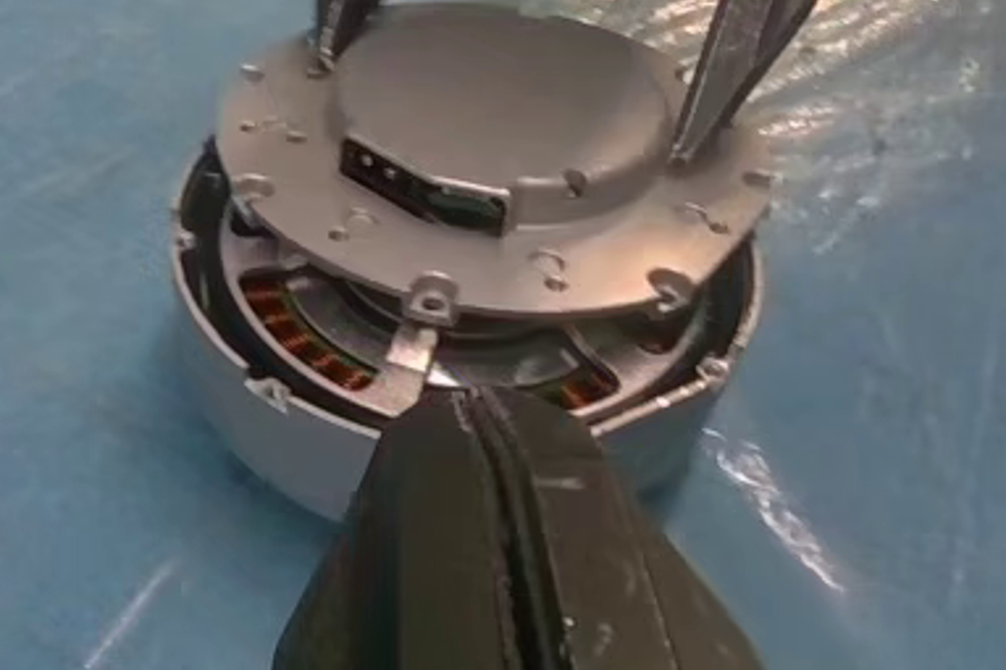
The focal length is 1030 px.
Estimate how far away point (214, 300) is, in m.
0.154
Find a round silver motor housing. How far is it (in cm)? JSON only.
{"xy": [458, 206], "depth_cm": 14.6}
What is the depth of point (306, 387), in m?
0.143
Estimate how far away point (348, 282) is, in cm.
15.2
